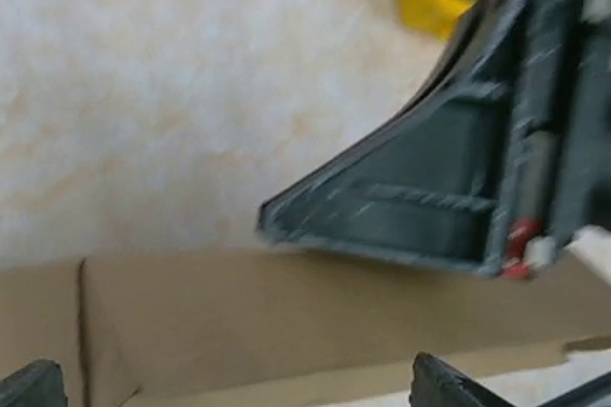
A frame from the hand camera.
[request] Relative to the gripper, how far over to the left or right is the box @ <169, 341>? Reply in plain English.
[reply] 2.0 centimetres left or so.
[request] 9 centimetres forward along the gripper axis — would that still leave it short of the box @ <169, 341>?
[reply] No
